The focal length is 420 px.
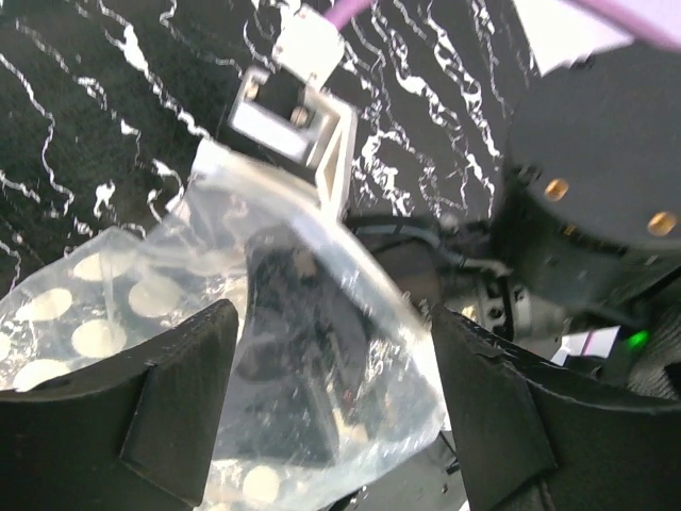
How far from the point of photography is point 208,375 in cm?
11.9

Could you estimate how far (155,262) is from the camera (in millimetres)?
291

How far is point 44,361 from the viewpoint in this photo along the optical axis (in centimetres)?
26.2

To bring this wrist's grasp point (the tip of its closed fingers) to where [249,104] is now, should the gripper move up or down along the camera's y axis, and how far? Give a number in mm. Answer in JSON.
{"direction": "up", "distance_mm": 76}

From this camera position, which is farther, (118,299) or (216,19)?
(216,19)

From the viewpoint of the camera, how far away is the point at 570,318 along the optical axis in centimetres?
15.9

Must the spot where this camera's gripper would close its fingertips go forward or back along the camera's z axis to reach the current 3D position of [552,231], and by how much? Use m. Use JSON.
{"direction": "back", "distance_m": 0.052}

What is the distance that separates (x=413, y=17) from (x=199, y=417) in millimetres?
402

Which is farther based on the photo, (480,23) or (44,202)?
(480,23)

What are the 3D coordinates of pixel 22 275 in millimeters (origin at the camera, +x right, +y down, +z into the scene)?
(-199, 10, 255)

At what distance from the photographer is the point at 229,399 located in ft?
0.612

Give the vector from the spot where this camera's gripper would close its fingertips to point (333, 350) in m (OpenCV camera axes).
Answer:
(-0.001, 0.016, 0.012)

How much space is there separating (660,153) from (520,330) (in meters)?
0.089

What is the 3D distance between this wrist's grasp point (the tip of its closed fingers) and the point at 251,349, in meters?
0.044

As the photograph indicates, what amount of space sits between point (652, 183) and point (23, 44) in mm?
329

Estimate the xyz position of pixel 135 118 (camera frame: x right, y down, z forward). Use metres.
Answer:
(-0.141, -0.096, 0.282)

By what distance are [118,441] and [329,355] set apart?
9.8cm

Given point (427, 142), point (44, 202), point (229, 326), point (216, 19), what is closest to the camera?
point (229, 326)

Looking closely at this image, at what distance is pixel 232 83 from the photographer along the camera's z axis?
311 millimetres

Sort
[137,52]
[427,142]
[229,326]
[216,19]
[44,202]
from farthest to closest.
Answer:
[427,142], [216,19], [137,52], [44,202], [229,326]

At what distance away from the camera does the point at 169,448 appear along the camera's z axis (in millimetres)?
94

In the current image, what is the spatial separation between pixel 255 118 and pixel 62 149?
0.183 meters

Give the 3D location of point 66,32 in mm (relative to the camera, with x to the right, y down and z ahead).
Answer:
(-175, -144, 261)

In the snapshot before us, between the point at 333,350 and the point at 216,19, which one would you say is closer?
the point at 333,350

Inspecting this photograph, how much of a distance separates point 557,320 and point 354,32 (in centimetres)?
30.7

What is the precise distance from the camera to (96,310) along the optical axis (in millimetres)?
275

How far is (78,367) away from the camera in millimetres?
271
